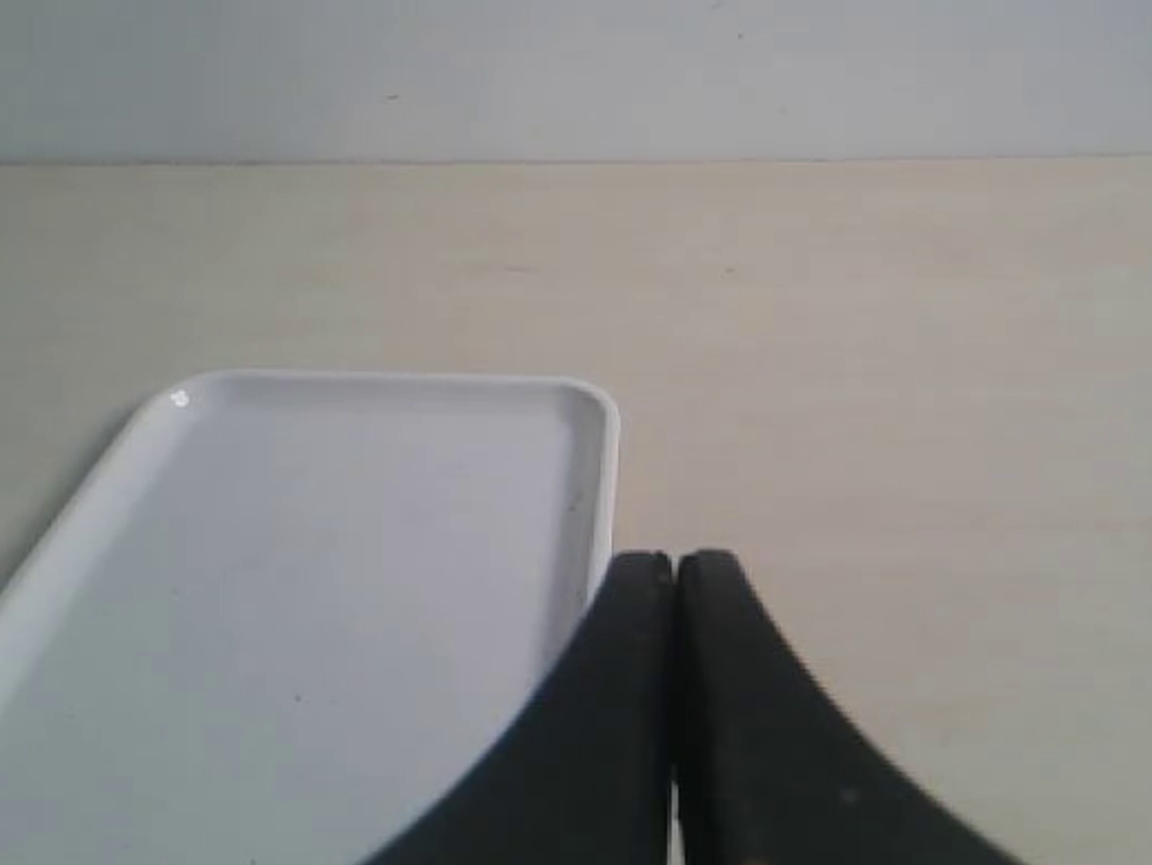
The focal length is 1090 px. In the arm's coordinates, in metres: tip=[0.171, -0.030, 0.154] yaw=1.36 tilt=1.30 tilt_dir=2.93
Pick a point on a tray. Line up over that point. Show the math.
Tray: at (303, 592)
Where the gripper would land: below the picture
Offset right in the picture: about -0.119 m
Offset up in the picture: about 0.174 m
Picture right, in the arm's axes = (cos(yaw), sin(yaw)) = (cos(1.36), sin(1.36)) = (0.209, 0.978)
Picture up, in the arm's axes = (-sin(yaw), cos(yaw)) = (-0.978, 0.209)
Move = offset right * picture right + offset up * picture up = -0.119 * (0.209, 0.978) + 0.174 * (-0.978, 0.209) = (-0.195, -0.080) m
Goal = tip + move = (0.171, -0.030) + (-0.195, -0.080) = (-0.024, -0.110) m
Distance to move = sqrt((-0.195)^2 + (-0.080)^2) = 0.211 m
Lined up before the move (within 0.02 m)? 0.211 >= 0.02, so no
